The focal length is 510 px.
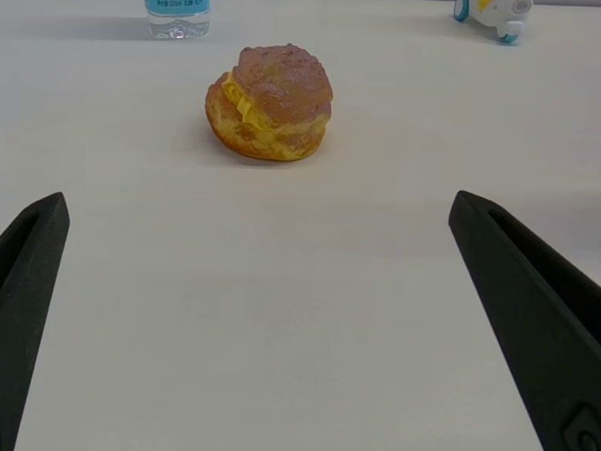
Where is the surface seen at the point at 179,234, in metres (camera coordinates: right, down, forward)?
(-0.063, 0.005, 0.258)

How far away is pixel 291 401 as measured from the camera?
194mm

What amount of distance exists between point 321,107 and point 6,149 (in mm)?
199

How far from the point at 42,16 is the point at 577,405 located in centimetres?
55.1

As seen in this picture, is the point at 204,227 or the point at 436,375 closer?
the point at 436,375

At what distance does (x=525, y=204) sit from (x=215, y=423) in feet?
0.727

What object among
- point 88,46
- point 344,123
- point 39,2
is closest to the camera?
point 344,123

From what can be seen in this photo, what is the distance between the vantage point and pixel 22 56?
0.404m

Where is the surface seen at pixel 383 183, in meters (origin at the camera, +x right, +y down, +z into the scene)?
(0.048, -0.025, 0.313)

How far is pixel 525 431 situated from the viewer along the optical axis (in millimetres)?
198

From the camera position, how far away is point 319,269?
0.251 meters

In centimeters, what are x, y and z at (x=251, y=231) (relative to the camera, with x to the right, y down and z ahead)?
(-2.7, 0.3, 26.7)

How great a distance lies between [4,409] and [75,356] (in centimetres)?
13.1

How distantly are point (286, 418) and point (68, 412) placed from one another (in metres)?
0.081

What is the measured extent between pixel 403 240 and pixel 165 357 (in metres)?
0.139

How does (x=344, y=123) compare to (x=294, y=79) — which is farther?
(x=344, y=123)

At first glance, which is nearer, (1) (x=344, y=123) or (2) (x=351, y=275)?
(2) (x=351, y=275)

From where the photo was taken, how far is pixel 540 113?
40.6 cm

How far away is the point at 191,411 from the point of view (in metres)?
0.184

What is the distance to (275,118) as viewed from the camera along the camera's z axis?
0.976ft

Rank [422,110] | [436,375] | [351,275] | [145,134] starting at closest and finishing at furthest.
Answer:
[436,375] → [351,275] → [145,134] → [422,110]

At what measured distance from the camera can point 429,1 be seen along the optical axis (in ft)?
1.979

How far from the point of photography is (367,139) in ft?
1.151
